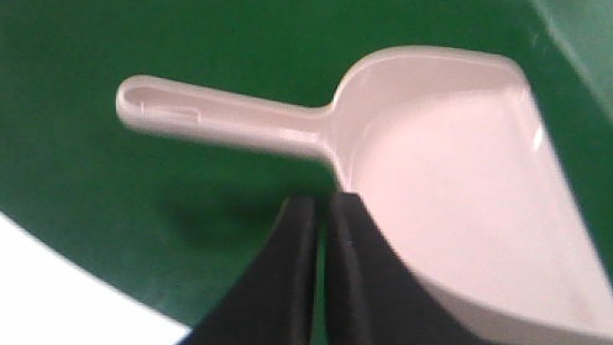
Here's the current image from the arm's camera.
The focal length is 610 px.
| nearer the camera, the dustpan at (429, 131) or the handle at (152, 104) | The handle. |
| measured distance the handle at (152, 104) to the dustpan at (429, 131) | 20 centimetres. |
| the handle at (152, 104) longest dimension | 12 centimetres. |
